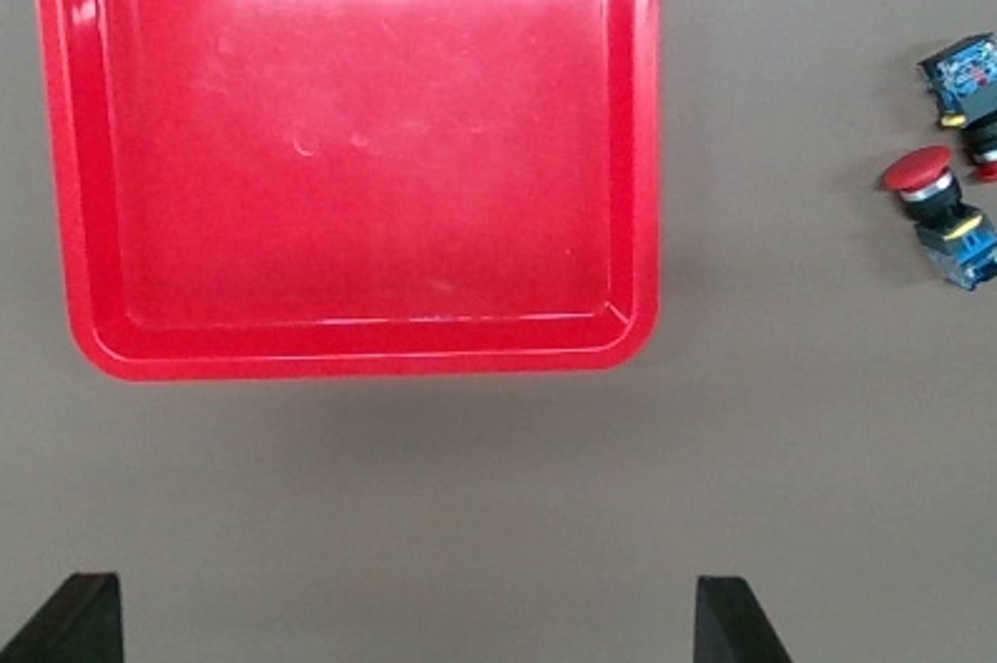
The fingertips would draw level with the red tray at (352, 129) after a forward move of 15.7 in.
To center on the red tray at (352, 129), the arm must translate left.
